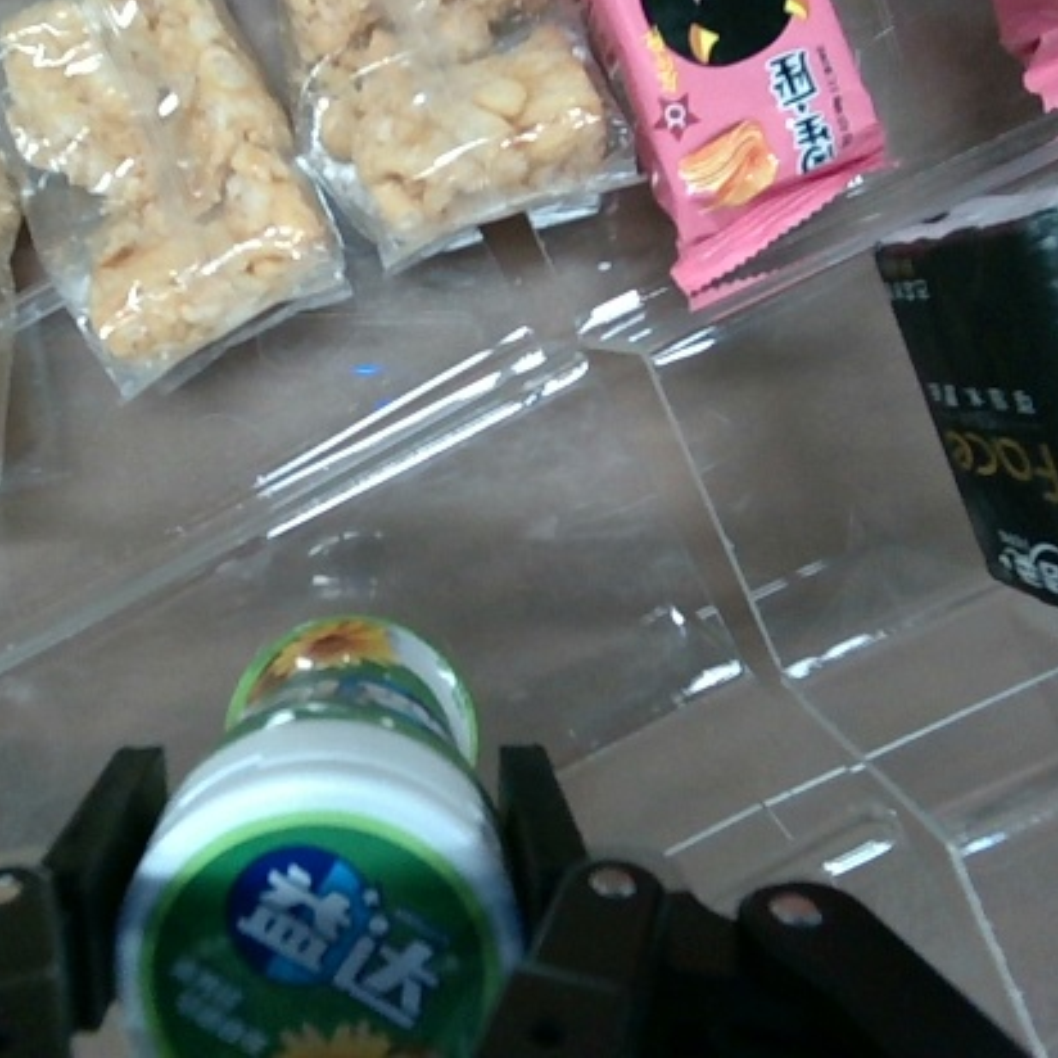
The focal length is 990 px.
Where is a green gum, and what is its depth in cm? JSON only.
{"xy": [327, 902], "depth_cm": 11.9}
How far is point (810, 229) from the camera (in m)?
0.260
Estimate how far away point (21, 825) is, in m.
0.302
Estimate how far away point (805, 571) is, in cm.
29.3
